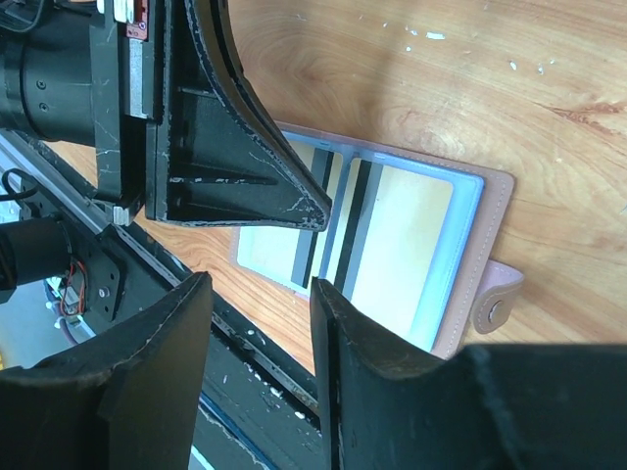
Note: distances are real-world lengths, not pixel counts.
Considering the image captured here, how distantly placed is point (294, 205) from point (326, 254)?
5.5cm

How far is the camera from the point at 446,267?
0.212 meters

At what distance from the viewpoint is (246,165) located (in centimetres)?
19.1

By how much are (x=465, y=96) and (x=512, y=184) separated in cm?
4.6

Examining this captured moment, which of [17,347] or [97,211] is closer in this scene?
[97,211]

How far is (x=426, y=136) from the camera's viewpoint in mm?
213

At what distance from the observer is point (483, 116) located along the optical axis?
198mm

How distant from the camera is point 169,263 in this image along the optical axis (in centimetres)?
35.7

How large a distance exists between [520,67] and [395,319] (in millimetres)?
134

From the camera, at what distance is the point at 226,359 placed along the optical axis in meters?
0.327

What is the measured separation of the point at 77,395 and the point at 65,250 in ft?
1.357

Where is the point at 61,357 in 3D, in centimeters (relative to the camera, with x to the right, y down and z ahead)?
(-4.9, 2.4, 7.7)

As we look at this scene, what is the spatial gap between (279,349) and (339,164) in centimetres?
14.5

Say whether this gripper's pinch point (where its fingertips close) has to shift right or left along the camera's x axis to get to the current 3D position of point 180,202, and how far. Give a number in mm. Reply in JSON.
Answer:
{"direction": "left", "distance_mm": 44}

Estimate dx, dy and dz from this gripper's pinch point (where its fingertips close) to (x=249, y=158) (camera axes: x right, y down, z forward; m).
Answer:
(-0.010, -0.052, 0.040)

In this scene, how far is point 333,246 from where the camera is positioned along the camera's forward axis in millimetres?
244

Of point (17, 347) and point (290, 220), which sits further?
point (17, 347)

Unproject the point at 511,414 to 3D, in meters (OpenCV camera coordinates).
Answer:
(0.015, 0.013, 0.032)

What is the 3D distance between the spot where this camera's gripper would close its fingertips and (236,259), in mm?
150

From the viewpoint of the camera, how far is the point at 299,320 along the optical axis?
27.9cm

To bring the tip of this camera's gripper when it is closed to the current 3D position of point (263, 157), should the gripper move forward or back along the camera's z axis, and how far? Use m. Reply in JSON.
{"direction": "forward", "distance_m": 0.041}

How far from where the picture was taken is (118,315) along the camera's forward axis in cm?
39.7

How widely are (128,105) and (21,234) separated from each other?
0.303 meters

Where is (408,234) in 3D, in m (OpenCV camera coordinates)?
(0.048, 0.000, 0.220)

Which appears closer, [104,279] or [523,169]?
[523,169]

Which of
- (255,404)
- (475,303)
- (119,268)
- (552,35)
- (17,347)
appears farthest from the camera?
(17,347)

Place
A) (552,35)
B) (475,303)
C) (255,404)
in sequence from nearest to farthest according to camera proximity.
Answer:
(552,35) < (475,303) < (255,404)
